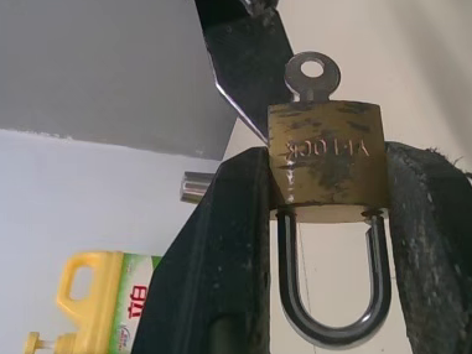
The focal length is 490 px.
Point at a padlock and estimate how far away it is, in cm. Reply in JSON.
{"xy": [327, 150], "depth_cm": 9.5}
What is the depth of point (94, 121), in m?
0.791
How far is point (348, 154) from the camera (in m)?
0.094
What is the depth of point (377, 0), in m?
0.340
